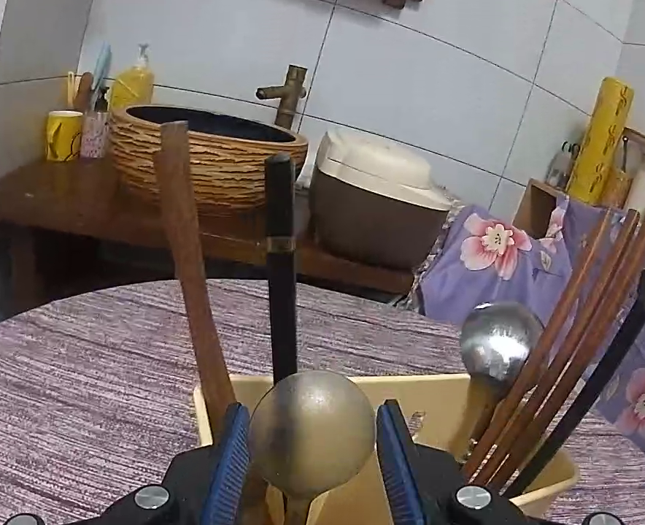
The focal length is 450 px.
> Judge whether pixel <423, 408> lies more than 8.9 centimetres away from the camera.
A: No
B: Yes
B
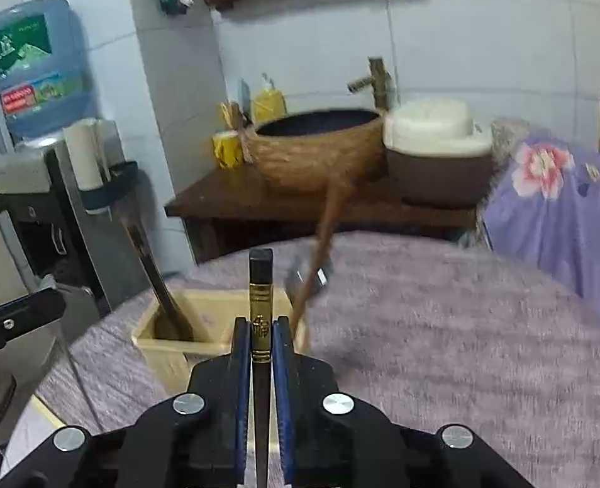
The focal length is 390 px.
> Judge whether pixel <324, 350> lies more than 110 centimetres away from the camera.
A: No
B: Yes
A
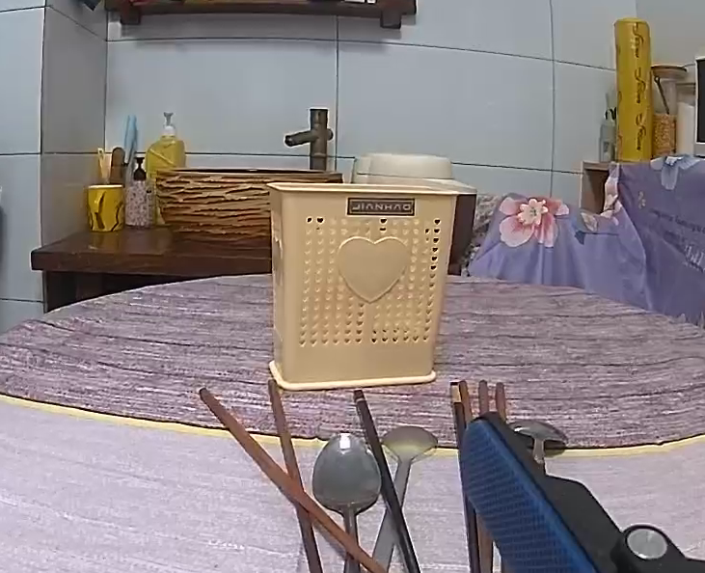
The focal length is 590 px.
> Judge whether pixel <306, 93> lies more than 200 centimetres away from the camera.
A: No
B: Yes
A
